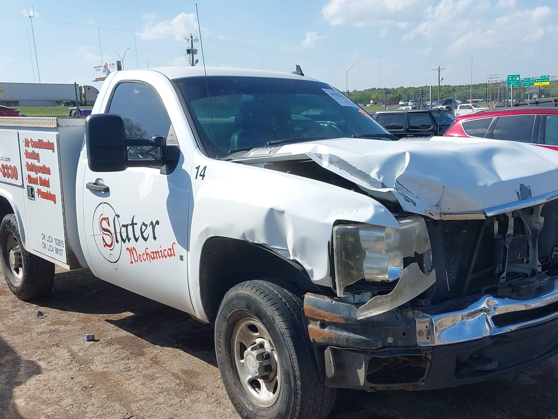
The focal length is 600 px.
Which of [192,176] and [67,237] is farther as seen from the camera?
[67,237]

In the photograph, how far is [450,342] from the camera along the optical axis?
2.68 meters

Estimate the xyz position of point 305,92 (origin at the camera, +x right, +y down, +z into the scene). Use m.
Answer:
(0.21, -0.89, 4.60)

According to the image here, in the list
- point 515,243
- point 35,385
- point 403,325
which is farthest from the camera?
point 35,385

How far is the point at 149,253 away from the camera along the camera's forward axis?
4.05m

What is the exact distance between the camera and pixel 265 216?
10.0 ft

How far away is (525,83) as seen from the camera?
189 feet

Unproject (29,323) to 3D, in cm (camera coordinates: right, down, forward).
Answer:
(-228, 104, 543)

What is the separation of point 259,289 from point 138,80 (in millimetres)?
2087

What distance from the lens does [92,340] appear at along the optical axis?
4963mm

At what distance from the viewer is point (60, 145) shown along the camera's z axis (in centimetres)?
478

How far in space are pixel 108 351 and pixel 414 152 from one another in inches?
120

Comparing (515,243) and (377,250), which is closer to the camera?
(377,250)

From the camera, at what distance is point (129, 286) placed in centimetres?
441

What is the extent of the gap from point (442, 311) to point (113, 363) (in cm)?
278

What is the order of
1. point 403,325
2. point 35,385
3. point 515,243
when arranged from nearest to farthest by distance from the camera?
point 403,325 → point 515,243 → point 35,385

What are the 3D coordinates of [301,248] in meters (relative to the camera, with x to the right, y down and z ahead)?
(0.11, 0.19, 2.88)

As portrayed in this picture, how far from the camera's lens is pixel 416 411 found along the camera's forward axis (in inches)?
143

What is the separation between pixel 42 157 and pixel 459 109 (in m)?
36.7

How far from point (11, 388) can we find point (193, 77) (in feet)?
8.24

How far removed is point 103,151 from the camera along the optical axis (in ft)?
11.7

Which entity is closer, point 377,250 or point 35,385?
point 377,250

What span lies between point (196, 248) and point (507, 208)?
177 cm
